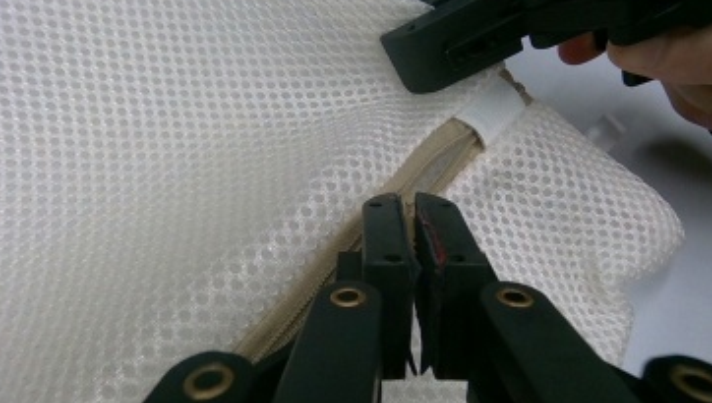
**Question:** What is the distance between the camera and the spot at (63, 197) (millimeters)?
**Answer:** Approximately 116 mm.

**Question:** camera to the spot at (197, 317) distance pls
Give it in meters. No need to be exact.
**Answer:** Approximately 0.09 m.

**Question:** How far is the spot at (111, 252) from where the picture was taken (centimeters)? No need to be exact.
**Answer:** Approximately 11 cm.

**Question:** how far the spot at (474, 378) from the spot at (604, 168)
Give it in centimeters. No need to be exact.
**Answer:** Approximately 10 cm.

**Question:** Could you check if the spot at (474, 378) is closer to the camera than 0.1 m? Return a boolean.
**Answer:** True

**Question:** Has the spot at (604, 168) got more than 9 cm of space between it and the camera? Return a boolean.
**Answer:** True

